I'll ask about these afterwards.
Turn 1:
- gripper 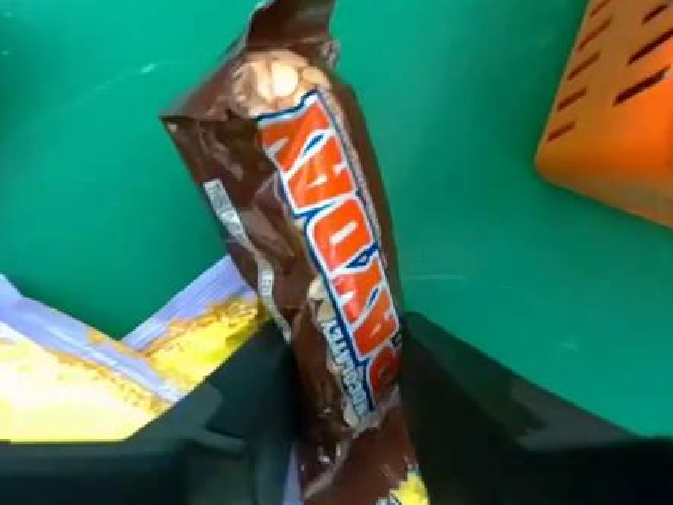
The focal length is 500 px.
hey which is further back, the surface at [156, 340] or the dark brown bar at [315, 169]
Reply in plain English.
Of the pair the surface at [156, 340] and the dark brown bar at [315, 169], the one farther out is the surface at [156, 340].
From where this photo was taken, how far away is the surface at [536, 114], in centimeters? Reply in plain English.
In camera coordinates, the surface at [536, 114] has a depth of 11 cm.
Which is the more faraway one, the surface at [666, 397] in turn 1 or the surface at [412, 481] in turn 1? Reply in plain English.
In terms of distance to the camera, between the surface at [666, 397] in turn 1 and the surface at [412, 481] in turn 1 the larger belongs to the surface at [666, 397] in turn 1.
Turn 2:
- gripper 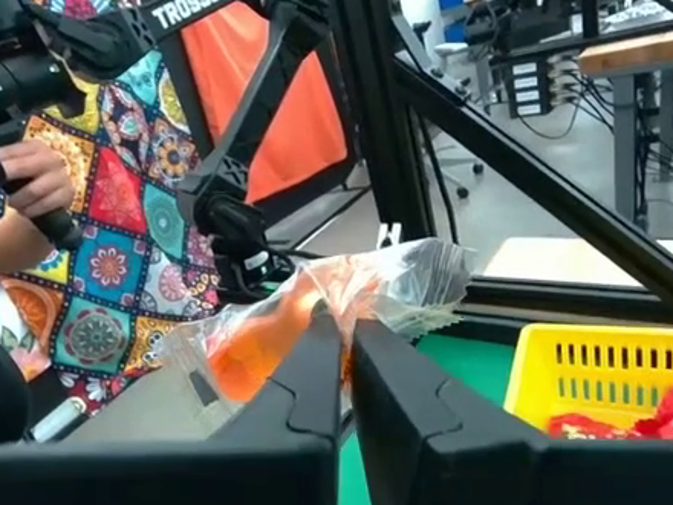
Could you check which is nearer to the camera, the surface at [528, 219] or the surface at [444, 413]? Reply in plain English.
Between the surface at [528, 219] and the surface at [444, 413], the one that comes first in depth is the surface at [444, 413].
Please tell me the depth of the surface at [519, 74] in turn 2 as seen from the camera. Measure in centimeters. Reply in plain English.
The distance between the lens and the surface at [519, 74] in turn 2 is 163 cm.
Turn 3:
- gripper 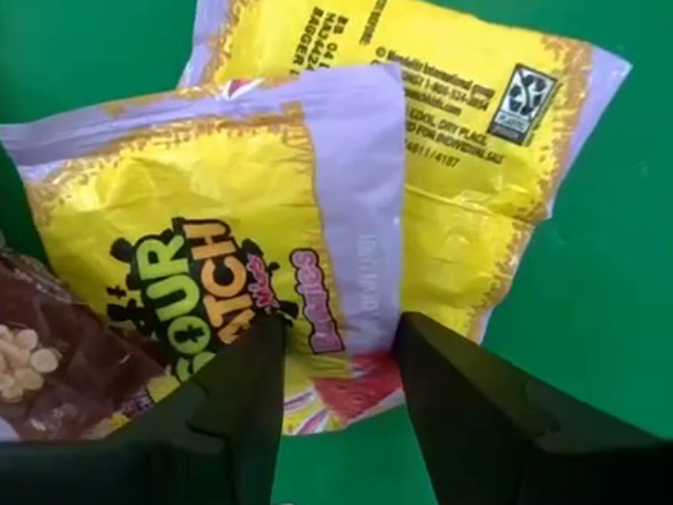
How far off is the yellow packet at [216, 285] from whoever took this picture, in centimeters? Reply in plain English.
The camera sees the yellow packet at [216, 285] at a depth of 9 cm.
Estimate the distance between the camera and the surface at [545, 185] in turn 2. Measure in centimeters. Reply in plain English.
The surface at [545, 185] in turn 2 has a depth from the camera of 36 cm.
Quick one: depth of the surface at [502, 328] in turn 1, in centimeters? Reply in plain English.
The camera is separated from the surface at [502, 328] in turn 1 by 11 cm.
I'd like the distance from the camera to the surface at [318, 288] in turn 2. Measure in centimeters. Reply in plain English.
Measured from the camera, the surface at [318, 288] in turn 2 is 11 cm away.
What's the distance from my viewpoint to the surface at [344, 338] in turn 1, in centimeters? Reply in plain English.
The camera is separated from the surface at [344, 338] in turn 1 by 8 cm.
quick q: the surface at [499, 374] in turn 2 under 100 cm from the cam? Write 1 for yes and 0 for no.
1
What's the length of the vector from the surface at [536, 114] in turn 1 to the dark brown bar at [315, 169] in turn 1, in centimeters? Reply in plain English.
The vector from the surface at [536, 114] in turn 1 to the dark brown bar at [315, 169] in turn 1 has a length of 7 cm.
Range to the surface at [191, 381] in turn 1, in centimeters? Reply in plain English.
The distance between the lens and the surface at [191, 381] in turn 1 is 10 cm.
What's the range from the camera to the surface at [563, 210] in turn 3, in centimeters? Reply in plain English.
The estimated depth of the surface at [563, 210] in turn 3 from the camera is 11 cm.
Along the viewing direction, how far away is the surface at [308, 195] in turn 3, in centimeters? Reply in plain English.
Relative to the camera, the surface at [308, 195] in turn 3 sits at a depth of 9 cm.
